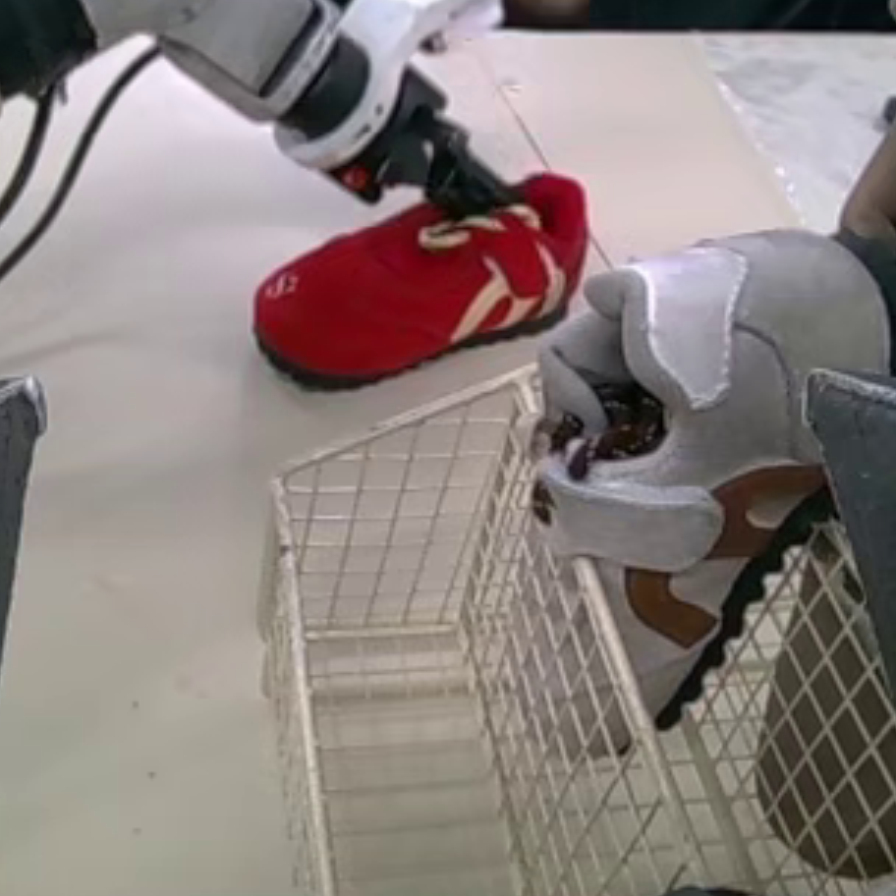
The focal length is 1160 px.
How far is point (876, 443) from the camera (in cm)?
9.1
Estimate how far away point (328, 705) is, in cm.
38.8
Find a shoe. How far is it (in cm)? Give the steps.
Location: (422, 287)
Edges: (403, 213), (445, 352)
Size in pixels = sqrt((445 - 403)^2 + (352 - 213)^2) = 145 px
Physical size: about 6.4 cm
Distance from the camera = focal length * physical size / size in pixels = 1160 * 6.4 / 145 = 51.2 cm
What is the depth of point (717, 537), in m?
0.248
